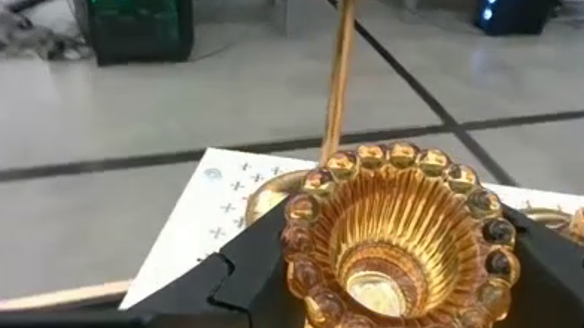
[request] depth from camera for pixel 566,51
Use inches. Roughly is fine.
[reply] I'd estimate 127 in.
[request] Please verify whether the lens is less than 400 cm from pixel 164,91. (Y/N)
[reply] Y
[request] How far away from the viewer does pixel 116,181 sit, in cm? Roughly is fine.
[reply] Maybe 188 cm.
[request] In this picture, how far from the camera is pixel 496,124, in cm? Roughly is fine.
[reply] It's about 232 cm away.
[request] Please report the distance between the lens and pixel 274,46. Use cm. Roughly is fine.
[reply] Roughly 296 cm from the viewpoint.
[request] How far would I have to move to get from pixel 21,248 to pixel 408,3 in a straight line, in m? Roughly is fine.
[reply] About 2.87 m apart.
